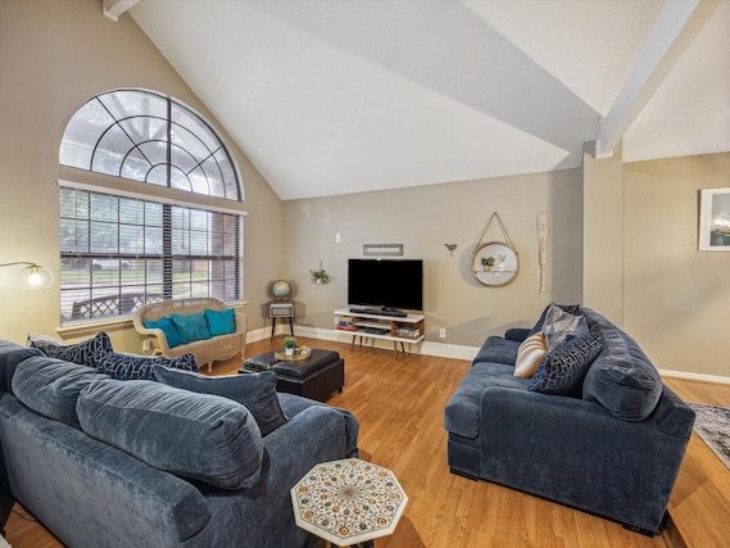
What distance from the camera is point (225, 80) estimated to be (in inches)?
165

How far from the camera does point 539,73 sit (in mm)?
3233

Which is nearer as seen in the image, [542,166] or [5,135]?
[5,135]

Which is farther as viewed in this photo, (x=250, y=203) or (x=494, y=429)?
(x=250, y=203)

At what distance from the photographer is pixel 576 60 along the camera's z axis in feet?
10.00

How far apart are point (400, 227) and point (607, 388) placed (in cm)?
365

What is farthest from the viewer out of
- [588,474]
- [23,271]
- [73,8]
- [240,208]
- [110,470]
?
[240,208]

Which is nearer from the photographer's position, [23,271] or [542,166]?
[23,271]

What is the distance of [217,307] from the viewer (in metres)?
4.61

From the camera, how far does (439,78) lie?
349cm

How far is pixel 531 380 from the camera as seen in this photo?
230cm

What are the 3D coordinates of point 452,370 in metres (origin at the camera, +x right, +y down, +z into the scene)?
(1.06, 1.18, 4.26)

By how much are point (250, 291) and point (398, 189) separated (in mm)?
2840

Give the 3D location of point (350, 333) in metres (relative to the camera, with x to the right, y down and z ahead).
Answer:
(-0.22, 0.85, 4.96)

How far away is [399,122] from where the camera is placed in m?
4.10

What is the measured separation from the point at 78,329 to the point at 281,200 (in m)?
3.61

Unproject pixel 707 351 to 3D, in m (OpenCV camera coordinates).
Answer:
(3.57, 0.81, 3.78)

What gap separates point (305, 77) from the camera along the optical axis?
3849 millimetres

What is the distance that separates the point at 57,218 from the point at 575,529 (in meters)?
4.67

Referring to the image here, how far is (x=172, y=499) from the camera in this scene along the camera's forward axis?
3.16 feet

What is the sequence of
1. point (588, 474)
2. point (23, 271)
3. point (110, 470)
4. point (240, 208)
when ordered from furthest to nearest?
point (240, 208) → point (23, 271) → point (588, 474) → point (110, 470)

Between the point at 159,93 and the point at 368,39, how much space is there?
273 centimetres

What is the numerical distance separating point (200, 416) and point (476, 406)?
63.7 inches
